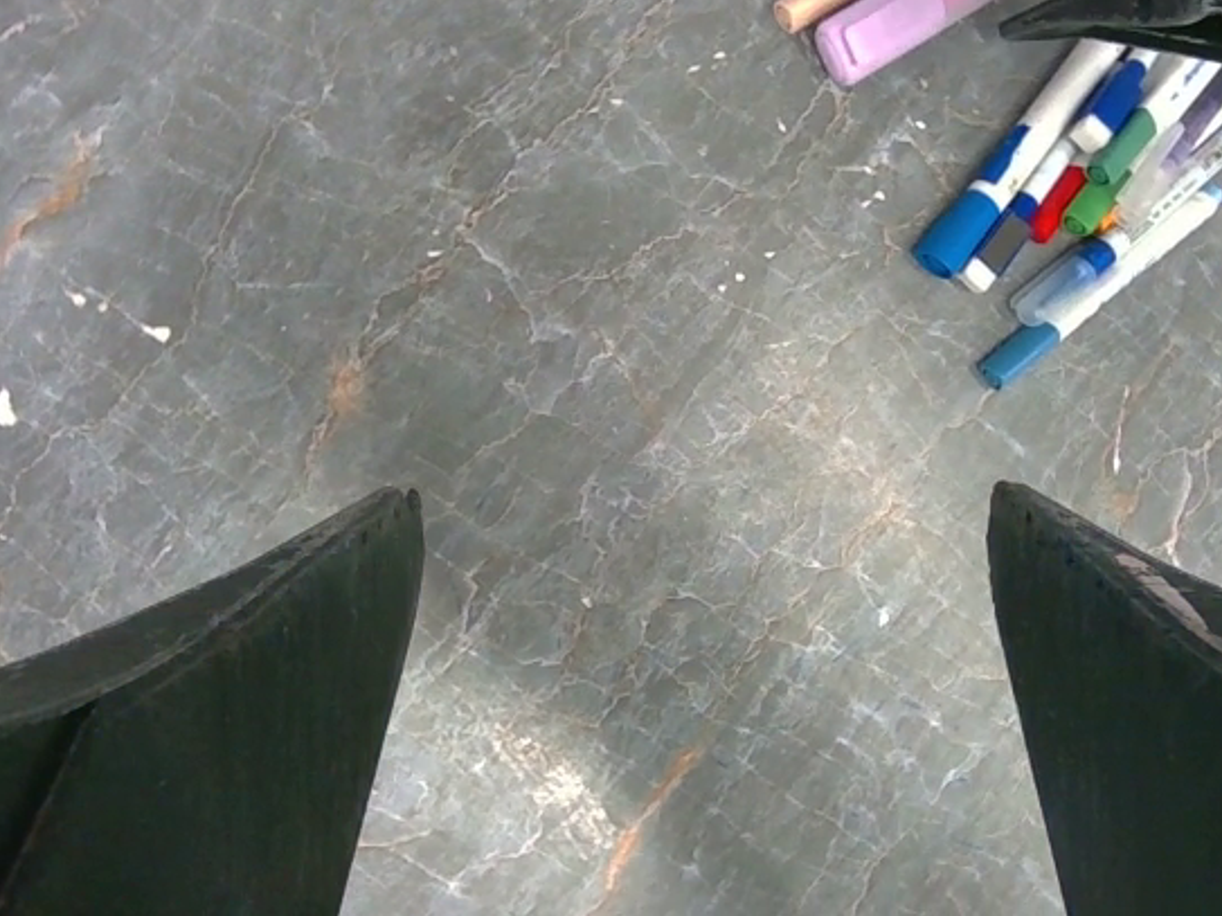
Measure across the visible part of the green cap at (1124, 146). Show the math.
True size ≈ 3.2 cm
Endpoints: (1094, 181), (1151, 117)
Size in the image = √((1151 - 1094)² + (181 - 117)²) = 86 px
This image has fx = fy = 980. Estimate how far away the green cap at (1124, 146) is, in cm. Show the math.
Distance = focal length × true size / size in the image = 980 × 3.2 / 86 = 36.5 cm
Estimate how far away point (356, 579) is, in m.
0.120
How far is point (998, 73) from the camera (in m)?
0.364
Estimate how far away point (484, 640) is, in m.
0.316
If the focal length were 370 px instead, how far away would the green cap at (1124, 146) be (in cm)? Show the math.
Distance = focal length × true size / size in the image = 370 × 3.2 / 86 = 13.8 cm
